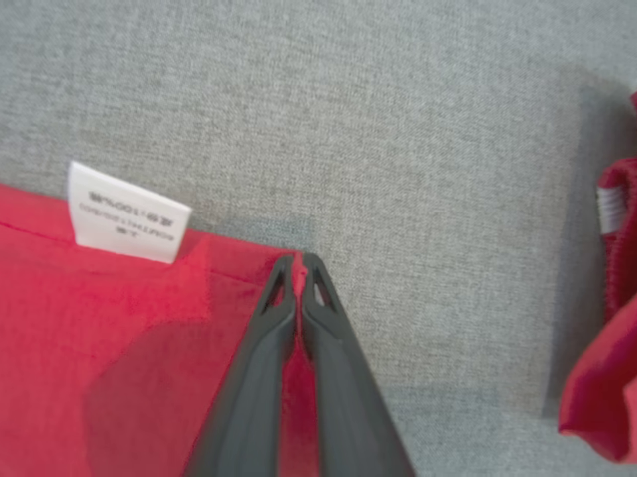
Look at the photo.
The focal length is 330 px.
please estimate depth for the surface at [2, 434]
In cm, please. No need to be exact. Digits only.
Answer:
8
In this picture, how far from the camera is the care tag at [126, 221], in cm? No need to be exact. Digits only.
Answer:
7
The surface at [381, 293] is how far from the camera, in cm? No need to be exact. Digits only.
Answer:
12
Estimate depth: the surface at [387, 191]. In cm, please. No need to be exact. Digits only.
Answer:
12
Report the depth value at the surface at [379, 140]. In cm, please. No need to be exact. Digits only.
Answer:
12
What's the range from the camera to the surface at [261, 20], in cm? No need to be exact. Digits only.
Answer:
11
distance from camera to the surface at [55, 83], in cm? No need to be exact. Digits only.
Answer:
9
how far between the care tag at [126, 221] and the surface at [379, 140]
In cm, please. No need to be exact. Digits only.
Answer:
9
